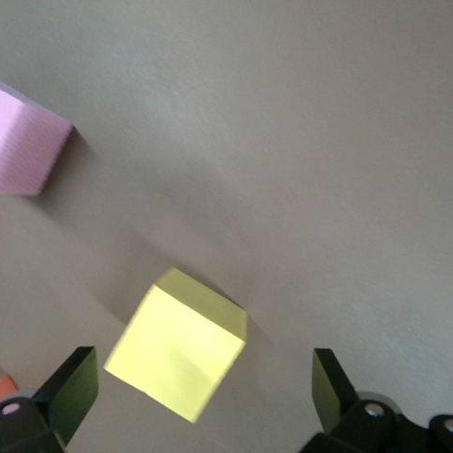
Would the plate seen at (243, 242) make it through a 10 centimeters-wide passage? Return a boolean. There isn't a plate in this view.
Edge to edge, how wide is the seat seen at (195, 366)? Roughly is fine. I'd need a view that shows the seat, and this one doesn't.
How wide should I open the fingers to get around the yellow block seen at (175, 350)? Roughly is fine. That'd be about 6 centimeters.
